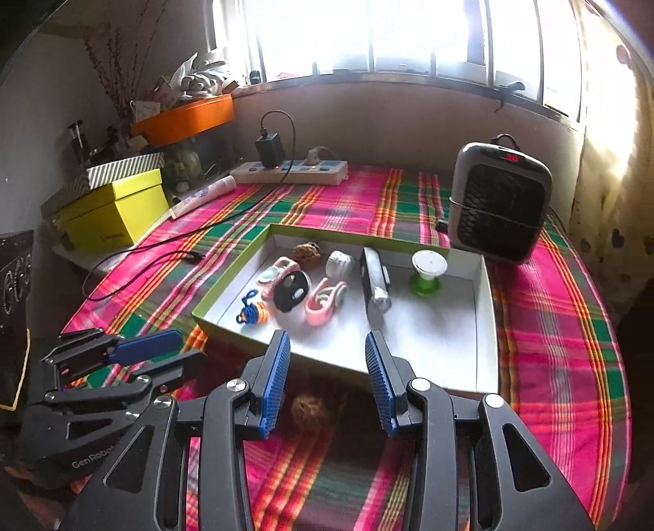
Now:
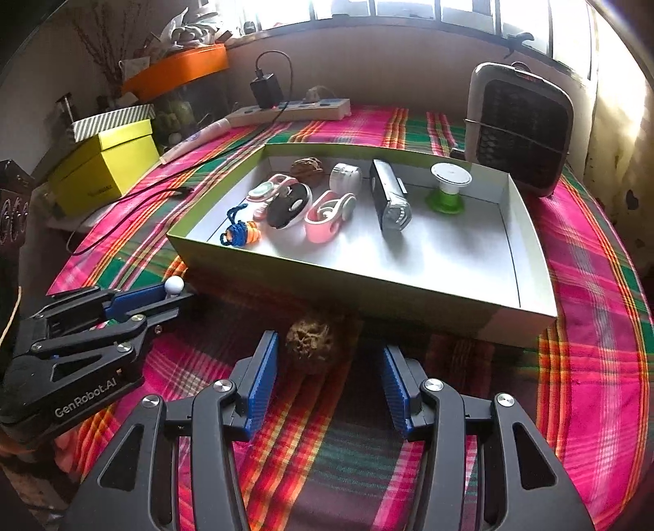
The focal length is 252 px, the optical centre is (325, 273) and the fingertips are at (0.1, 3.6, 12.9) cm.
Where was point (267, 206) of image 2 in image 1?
[273, 288]
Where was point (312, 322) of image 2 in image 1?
[311, 396]
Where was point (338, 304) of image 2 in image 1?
[330, 381]
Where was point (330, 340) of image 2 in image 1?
[324, 408]
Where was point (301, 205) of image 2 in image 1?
[302, 295]
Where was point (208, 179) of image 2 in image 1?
[217, 246]
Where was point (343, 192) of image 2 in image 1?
[337, 280]
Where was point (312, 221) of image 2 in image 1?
[310, 309]
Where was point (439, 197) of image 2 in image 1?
[419, 282]
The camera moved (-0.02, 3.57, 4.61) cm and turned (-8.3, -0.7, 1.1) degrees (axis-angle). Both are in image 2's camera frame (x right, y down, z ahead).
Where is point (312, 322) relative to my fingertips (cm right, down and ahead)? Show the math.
Same point in image 1: (311, 396)
Lens distortion: too large to triangulate
Depth ≈ 11.3 cm
Right of the camera = (x - centre x) · depth / focal length = (312 - 325) · 11.3 / 252 = -0.6 cm
Down from the camera = (y - centre y) · depth / focal length = (322 - 273) · 11.3 / 252 = 2.2 cm
Offset = (right, down, depth) - fingertips = (-0.6, 2.2, 11.3) - (0.1, 3.6, 12.9) = (-0.7, -1.4, -1.6) cm
Between the fingers? maybe
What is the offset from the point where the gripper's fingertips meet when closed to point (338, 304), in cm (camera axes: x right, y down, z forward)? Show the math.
Same point in image 1: (330, 381)
Lens distortion: too large to triangulate
Depth ≈ 13.4 cm
Right of the camera = (x - centre x) · depth / focal length = (338 - 325) · 13.4 / 252 = 0.7 cm
Down from the camera = (y - centre y) · depth / focal length = (304 - 273) · 13.4 / 252 = 1.6 cm
Offset = (right, down, depth) - fingertips = (0.7, 1.6, 13.4) - (0.1, 3.6, 12.9) = (0.6, -2.0, 0.5) cm
Between the fingers? no
